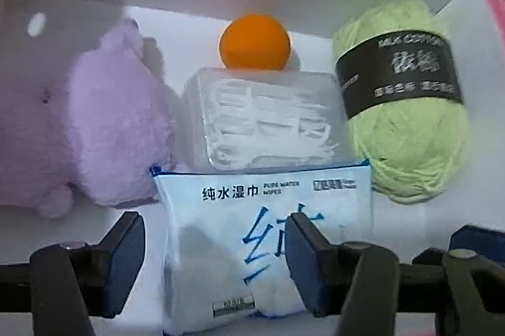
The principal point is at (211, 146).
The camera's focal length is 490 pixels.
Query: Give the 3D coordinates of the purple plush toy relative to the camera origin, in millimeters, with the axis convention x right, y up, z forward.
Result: -52, -9, 215
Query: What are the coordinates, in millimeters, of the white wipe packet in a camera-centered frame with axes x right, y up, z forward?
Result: 6, -63, 218
